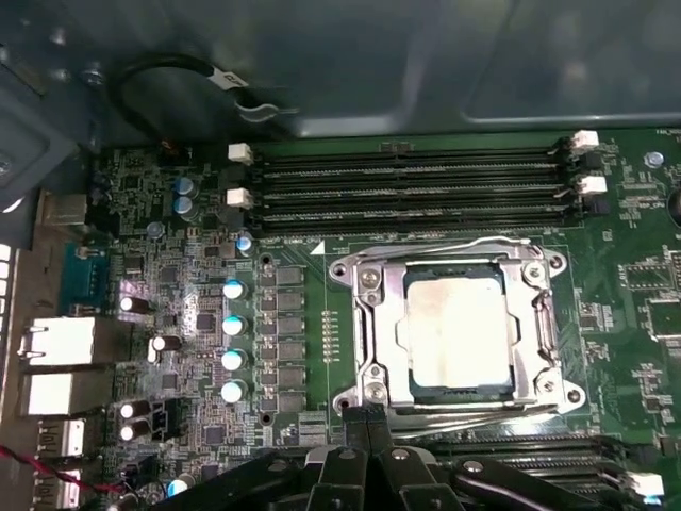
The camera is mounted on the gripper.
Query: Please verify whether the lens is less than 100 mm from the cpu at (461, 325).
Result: No
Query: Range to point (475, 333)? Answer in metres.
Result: Approx. 0.170 m
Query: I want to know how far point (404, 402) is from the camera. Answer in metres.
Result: Approx. 0.167 m
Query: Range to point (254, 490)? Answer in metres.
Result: Approx. 0.095 m
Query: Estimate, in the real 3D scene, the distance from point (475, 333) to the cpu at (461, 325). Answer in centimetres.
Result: Approx. 0.6 cm
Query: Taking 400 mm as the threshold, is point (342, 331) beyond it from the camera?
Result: No
